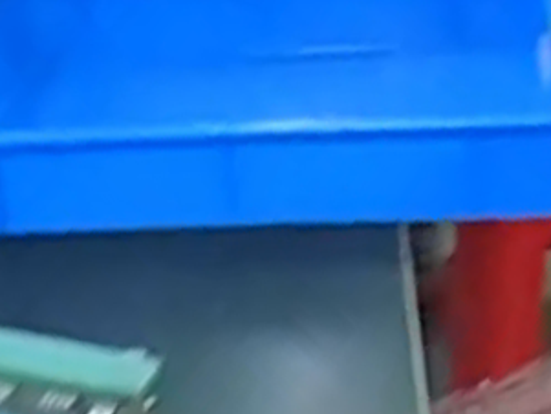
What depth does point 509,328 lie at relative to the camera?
1.66m

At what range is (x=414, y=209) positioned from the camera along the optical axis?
31.41 inches

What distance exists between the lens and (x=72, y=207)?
2.687 ft

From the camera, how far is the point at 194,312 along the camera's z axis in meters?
0.73

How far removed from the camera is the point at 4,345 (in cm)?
63.1

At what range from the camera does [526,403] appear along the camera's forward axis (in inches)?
39.22

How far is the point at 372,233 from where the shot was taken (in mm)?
809

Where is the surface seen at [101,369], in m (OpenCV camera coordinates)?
(-0.081, 0.076, 0.605)

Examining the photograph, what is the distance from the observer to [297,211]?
2.666 feet

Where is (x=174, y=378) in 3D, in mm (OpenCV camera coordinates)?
(-54, 92, 695)

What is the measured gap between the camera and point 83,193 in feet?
2.68

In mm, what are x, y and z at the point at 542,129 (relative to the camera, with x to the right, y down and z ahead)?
(151, -44, 739)

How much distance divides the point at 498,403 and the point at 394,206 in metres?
0.26
